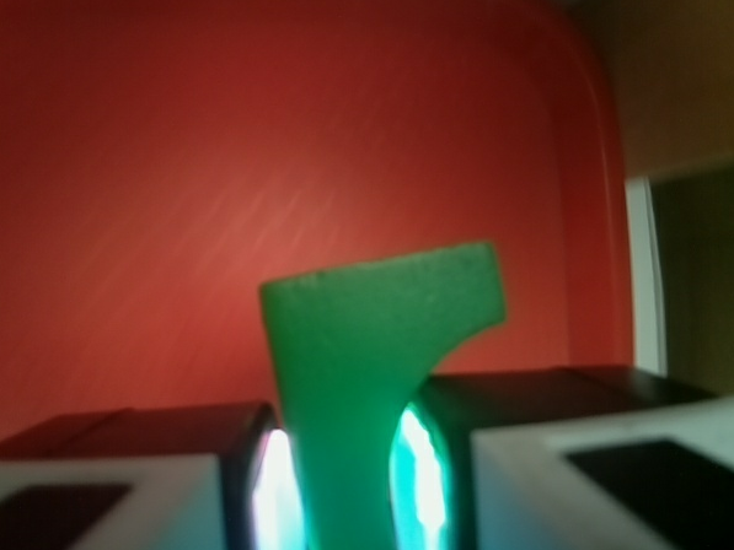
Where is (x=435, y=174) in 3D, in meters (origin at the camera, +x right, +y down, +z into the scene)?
(0.023, -0.034, 0.140)

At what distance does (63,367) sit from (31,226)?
0.040 meters

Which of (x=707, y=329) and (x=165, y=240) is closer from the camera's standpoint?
(x=165, y=240)

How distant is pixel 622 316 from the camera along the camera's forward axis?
143mm

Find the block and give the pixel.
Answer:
[362,381]

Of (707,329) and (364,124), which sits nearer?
(364,124)

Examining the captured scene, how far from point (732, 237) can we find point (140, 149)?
0.221m

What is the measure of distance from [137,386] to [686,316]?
222mm

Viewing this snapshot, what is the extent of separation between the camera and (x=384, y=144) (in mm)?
133

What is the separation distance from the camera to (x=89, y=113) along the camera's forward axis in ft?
0.346

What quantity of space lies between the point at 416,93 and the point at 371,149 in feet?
0.083

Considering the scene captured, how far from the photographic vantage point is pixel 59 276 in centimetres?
10.3

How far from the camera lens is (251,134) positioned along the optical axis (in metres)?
0.120

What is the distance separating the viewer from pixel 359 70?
0.428 feet

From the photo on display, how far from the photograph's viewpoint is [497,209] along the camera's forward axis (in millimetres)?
148

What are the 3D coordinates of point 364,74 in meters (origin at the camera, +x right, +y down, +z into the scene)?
(-0.001, -0.065, 0.131)

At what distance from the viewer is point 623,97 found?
0.136m
